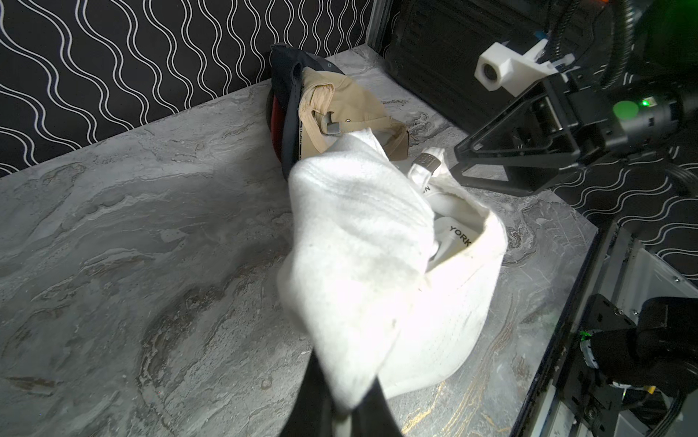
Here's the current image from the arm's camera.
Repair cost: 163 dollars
1. I'm trying to tell which is farther from the camera, the spot at <107, 330> or the spot at <148, 221>.
spot at <148, 221>
2. The spot at <460, 119> or the spot at <117, 424>, farther from camera?
spot at <460, 119>
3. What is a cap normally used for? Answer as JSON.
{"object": "cap", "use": "worn on the head, often to shade the eyes from the sun"}
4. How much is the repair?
The repair costs 163 dollars.
5. Tell me the distance between the camera and the spot at <383, 73>. (in cm) Digits only.
64.0
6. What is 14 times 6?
14 times 6 is 84.
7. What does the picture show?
A gripper holds a white fabric item over a grey marbled surface, with other caps and a black robot arm nearby.
8. What's the range from the camera to the white cap located at <358, 247>? (in cm) Digits only.
9.5
